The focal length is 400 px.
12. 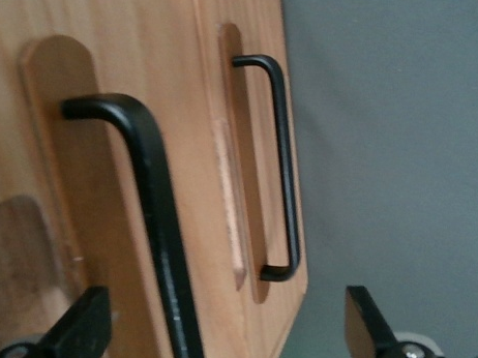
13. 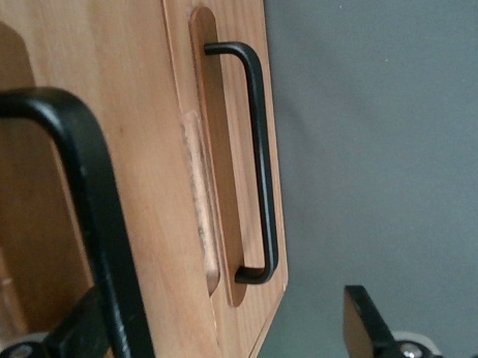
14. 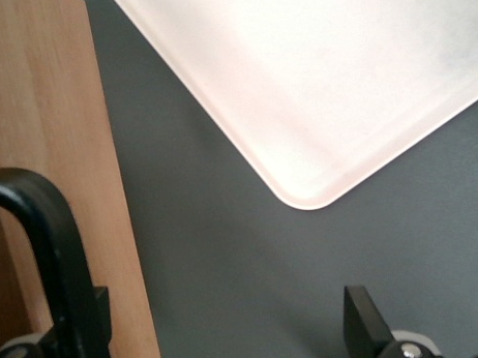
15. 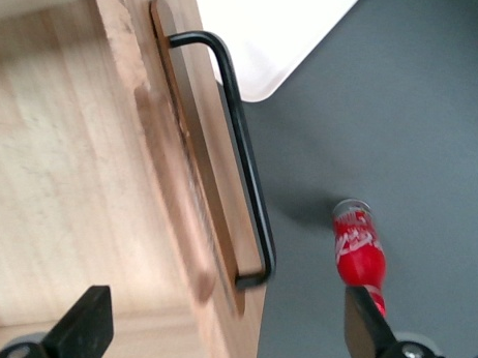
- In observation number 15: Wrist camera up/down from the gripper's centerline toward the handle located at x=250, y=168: Up
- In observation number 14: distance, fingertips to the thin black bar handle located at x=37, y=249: 7.3 centimeters
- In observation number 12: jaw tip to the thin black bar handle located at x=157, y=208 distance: 4.7 centimeters
